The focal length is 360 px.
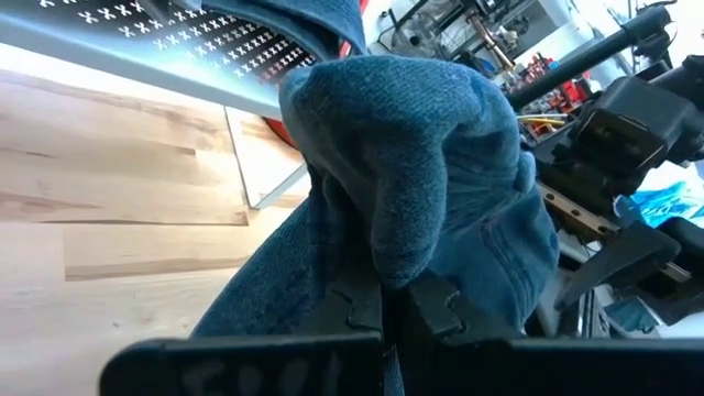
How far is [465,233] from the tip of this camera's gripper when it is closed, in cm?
2.7

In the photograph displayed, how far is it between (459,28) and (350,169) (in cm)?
420.3

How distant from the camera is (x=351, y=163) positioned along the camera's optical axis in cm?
8.8

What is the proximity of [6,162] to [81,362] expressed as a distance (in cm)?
15.1

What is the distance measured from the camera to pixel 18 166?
25.3 cm

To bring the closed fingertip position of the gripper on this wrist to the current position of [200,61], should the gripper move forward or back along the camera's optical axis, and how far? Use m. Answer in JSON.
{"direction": "forward", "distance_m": 0.100}

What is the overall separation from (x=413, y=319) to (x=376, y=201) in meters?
0.029

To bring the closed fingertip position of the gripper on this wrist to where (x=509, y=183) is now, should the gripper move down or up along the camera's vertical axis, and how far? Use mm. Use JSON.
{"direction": "up", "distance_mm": 25}

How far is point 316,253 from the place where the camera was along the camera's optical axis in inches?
3.90

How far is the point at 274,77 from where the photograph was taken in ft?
0.843

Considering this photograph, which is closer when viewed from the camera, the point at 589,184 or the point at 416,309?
the point at 416,309

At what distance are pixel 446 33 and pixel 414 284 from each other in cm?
420.8

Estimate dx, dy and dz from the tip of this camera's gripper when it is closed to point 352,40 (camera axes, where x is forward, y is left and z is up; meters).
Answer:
(0.128, 0.012, 0.127)

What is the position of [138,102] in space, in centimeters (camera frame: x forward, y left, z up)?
(34.9, 21.4, 9.7)

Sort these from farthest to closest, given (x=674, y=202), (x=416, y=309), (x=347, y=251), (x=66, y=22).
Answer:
(x=674, y=202)
(x=66, y=22)
(x=347, y=251)
(x=416, y=309)

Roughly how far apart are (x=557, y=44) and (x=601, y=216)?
175.41 inches

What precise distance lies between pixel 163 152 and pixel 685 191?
1018 millimetres

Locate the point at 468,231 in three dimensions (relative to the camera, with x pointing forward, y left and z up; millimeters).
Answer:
(113, -36, -10)

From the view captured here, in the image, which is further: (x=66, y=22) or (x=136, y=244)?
(x=136, y=244)

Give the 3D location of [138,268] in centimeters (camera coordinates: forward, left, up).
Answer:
(27.8, 17.1, -5.3)

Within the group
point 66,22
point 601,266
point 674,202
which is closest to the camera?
point 66,22

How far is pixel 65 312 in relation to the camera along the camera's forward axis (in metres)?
0.234

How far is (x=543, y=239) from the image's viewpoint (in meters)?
0.126

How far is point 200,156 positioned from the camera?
373 mm

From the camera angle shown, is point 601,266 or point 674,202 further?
point 674,202

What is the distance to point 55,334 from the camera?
0.739 feet

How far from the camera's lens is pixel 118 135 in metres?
0.318
